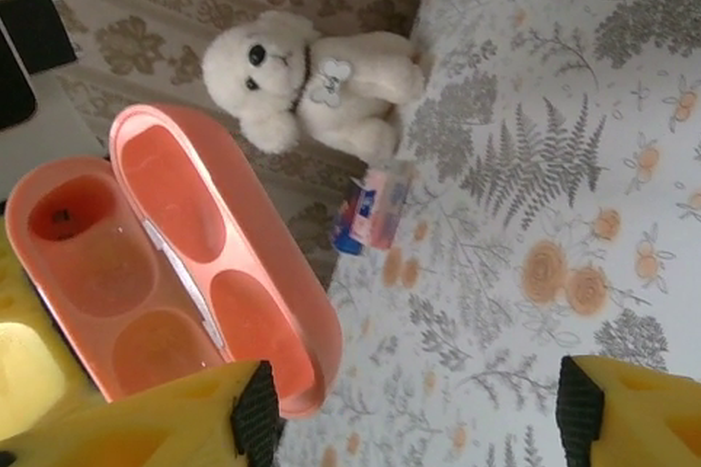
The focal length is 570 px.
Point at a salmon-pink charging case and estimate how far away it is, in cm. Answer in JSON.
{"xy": [160, 255], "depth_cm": 10.7}
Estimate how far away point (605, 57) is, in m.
0.372
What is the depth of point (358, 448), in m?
0.504
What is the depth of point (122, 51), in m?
0.629
